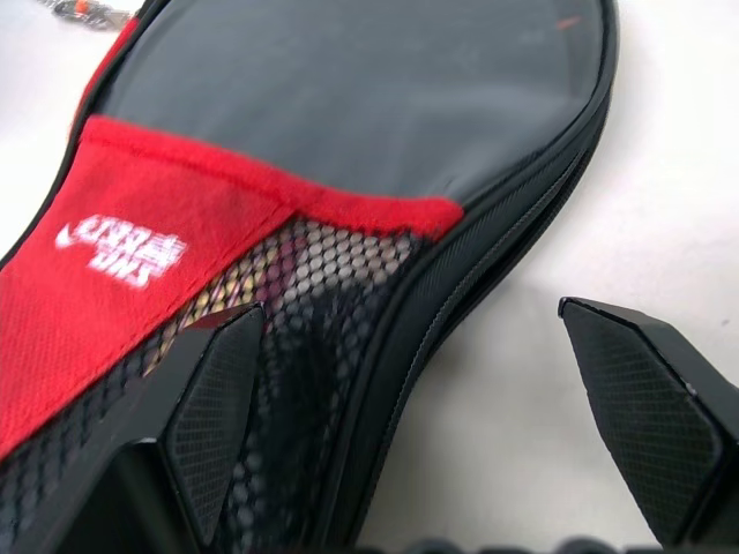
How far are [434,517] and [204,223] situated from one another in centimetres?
9.6

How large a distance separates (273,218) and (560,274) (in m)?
0.080

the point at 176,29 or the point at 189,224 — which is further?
the point at 176,29

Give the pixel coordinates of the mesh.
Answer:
(290, 290)

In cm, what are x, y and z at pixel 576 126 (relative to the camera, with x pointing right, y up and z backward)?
(5.7, 4.0, -12.0)

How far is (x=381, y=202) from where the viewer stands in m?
0.112

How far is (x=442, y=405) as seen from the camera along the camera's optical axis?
4.53 inches

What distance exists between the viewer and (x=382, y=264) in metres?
0.103

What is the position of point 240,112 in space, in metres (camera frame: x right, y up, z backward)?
(-0.039, 0.053, -0.144)

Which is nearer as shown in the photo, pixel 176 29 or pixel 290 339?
pixel 290 339

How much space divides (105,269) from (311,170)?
6.3cm

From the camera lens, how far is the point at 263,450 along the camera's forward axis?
8.8cm

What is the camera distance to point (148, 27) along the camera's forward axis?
0.642 feet

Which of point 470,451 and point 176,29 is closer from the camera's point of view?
point 470,451

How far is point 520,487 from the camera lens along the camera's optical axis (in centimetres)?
10.6

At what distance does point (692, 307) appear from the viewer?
0.383ft

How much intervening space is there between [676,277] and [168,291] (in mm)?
134

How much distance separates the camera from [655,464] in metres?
0.071
